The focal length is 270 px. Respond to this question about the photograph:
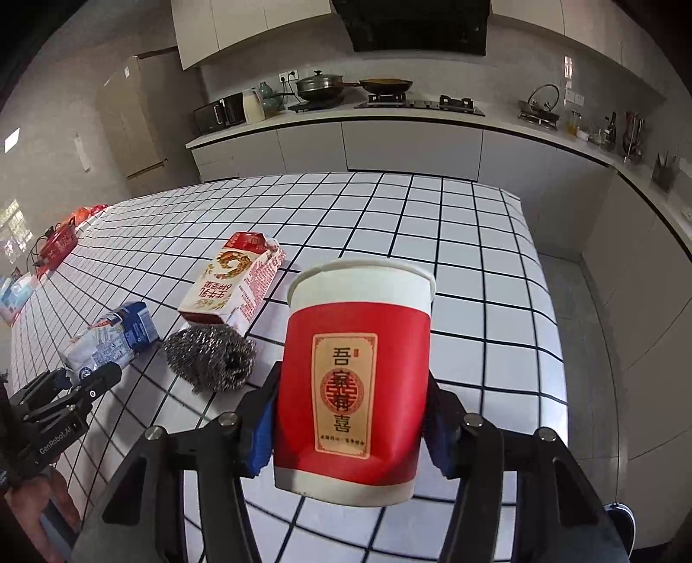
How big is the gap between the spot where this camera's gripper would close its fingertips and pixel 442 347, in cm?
8.4

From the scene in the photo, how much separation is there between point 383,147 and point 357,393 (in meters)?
1.50

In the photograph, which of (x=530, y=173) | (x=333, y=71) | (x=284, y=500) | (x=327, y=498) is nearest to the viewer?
(x=327, y=498)

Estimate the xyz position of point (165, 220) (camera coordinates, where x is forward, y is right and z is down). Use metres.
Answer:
(0.411, -0.355, -0.153)

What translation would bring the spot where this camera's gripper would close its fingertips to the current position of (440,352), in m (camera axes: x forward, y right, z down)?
(0.049, 0.064, 0.001)

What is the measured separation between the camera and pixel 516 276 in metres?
0.22

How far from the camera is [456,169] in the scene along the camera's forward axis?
4.115 ft

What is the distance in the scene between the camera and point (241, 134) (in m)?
1.45

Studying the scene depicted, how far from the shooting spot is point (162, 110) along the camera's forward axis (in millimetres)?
1297

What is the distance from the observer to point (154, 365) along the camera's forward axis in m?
0.19

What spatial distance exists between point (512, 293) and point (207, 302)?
0.26 meters

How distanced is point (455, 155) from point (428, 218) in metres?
1.22

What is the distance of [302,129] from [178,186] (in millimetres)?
1189

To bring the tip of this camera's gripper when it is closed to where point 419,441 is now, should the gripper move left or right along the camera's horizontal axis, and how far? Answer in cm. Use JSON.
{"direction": "right", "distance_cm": 2.4}

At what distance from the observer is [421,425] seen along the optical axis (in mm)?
84

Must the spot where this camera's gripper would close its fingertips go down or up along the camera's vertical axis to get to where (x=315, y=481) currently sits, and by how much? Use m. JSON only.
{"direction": "down", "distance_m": 0.022}

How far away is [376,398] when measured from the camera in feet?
0.26

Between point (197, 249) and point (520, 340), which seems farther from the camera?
point (197, 249)

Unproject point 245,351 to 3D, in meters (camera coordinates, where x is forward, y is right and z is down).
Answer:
(0.165, -0.068, 0.034)

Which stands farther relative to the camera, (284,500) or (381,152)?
(381,152)

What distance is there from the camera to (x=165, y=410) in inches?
6.46

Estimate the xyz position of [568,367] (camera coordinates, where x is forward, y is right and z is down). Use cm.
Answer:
(92.3, 105.8, 32.7)

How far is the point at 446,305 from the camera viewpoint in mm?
205

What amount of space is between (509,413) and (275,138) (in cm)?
176.3

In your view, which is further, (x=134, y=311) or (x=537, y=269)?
(x=537, y=269)

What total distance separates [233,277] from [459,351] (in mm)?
191

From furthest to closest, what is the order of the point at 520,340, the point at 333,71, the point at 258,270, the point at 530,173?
1. the point at 333,71
2. the point at 530,173
3. the point at 258,270
4. the point at 520,340
